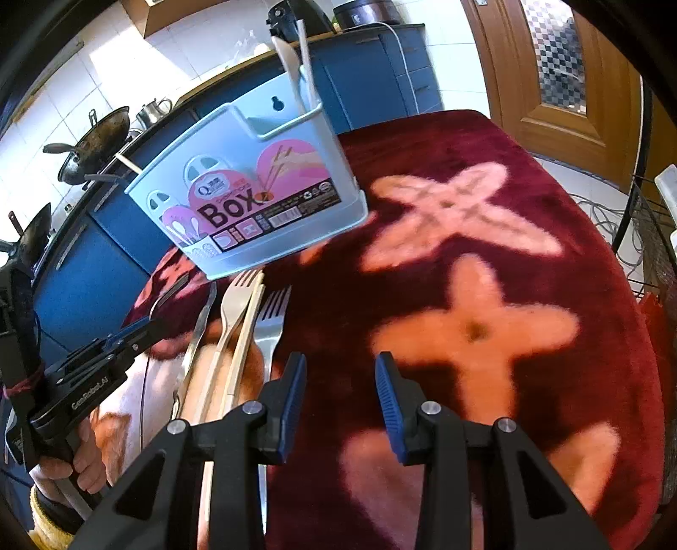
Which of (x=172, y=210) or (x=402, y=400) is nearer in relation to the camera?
(x=402, y=400)

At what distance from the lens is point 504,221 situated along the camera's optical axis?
0.155 meters

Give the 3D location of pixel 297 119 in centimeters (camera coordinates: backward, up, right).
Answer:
(-14.4, 11.7, -2.8)

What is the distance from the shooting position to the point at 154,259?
58.4 centimetres

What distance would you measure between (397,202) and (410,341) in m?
0.133

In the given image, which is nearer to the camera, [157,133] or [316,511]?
[316,511]

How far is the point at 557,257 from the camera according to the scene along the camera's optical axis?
0.118m

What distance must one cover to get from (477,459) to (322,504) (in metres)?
0.077

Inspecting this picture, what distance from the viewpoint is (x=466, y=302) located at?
12.8 cm

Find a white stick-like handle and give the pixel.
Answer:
(306, 63)

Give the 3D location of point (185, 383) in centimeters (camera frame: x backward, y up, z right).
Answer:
(-17.0, -7.1, -12.1)

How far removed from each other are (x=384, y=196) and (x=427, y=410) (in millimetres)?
197

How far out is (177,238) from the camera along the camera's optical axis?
0.705 feet

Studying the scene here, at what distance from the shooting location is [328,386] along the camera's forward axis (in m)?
0.132

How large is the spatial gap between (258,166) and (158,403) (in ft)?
0.701

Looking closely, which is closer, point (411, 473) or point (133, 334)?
point (411, 473)

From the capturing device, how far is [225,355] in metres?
0.173

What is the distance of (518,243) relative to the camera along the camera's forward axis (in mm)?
137
